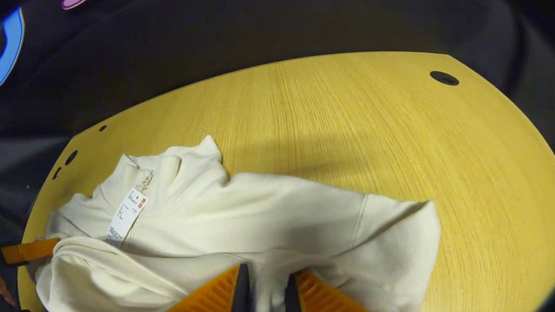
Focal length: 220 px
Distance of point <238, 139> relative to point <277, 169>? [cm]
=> 7.5
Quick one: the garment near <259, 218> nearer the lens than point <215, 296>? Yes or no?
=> No.
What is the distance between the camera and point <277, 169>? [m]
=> 0.224
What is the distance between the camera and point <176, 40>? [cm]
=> 30.2
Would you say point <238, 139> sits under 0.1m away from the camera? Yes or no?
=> No.
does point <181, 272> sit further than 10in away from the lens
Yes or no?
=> No.
